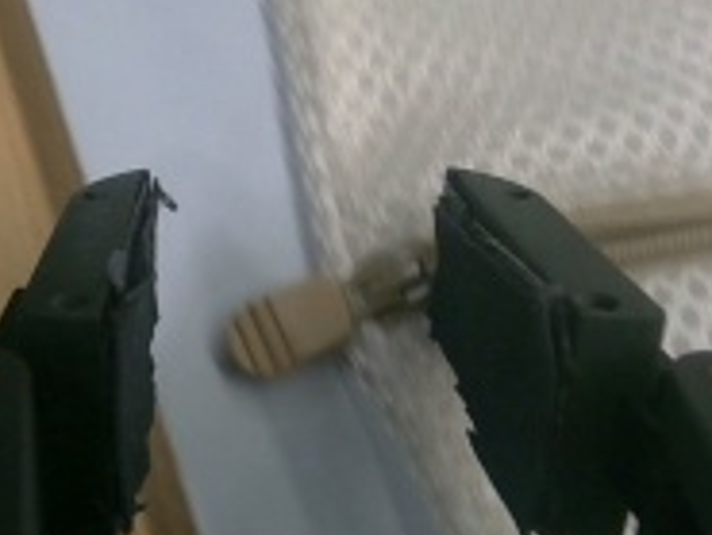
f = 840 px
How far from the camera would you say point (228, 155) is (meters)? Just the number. 0.124
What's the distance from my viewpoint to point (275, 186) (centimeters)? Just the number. 12.4
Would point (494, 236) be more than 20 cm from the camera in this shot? No
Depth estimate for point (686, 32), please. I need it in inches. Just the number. 5.5
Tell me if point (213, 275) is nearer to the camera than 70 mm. No
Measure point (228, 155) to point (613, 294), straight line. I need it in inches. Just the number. 2.6
